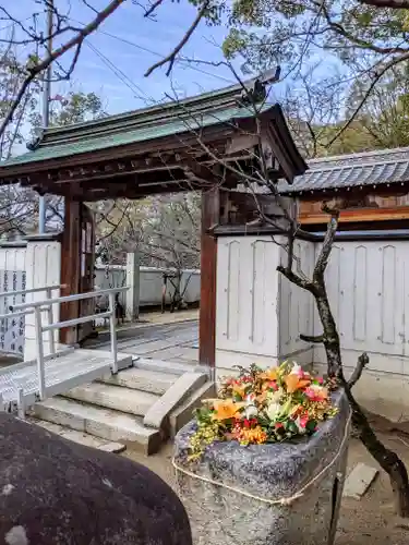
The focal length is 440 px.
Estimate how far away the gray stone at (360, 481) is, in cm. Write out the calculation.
Endpoints: (369, 465), (347, 497)
Actual size ~ 32.1 cm
Size in the image = sqrt((369 - 347)**2 + (497 - 465)**2) = 39 px
Depth = focal length * actual size / size in the image = 440 * 32.1 / 39 = 362.2 cm
